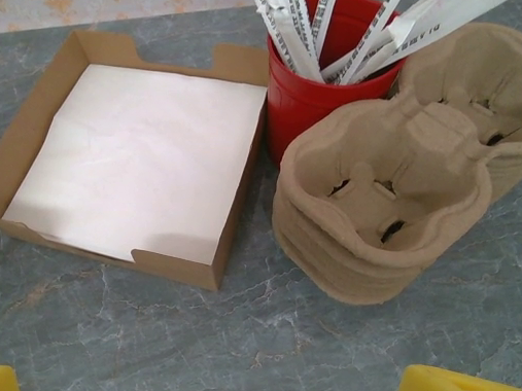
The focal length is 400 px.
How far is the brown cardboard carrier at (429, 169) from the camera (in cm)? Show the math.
True span ≈ 9.6 cm
Edge pixels: (368, 101), (476, 220)
Span in the image = √((476 - 368)² + (220 - 101)²) = 161 px
Depth = focal length × true span / span in the image = 400 × 9.6 / 161 = 23.9 cm
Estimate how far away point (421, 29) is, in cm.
21.8
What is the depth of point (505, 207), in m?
0.327
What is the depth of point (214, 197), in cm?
33.9
